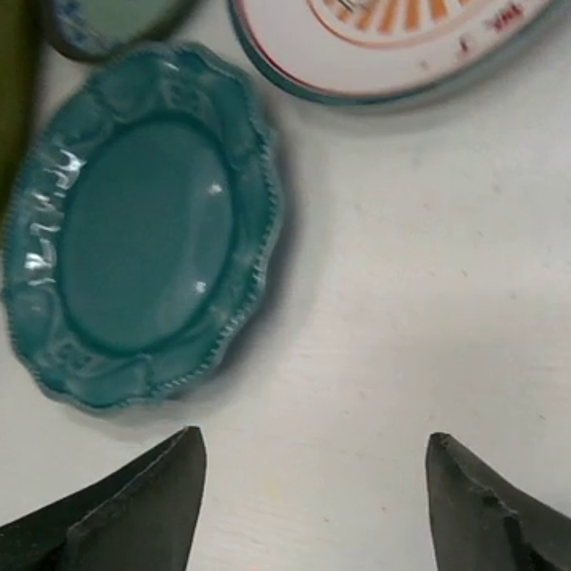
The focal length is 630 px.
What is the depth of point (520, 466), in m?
0.244
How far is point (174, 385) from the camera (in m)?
0.304
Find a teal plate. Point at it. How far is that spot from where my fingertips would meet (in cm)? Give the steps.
Where the fingertips would meet: at (313, 449), depth ≈ 14.9 cm
Teal plate: at (145, 209), depth ≈ 34.9 cm
Ahead = object depth − fingertip depth = 34.9 − 14.9 = 20.0 cm
Right of the fingertips ≈ -10.3 cm
Down from the fingertips ≈ -11.2 cm
Total distance = √(ahead² + right² + down²) = √(20.0² + (-10.3)² + (-11.2)²) = 25.1 cm
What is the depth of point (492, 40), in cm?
25.2
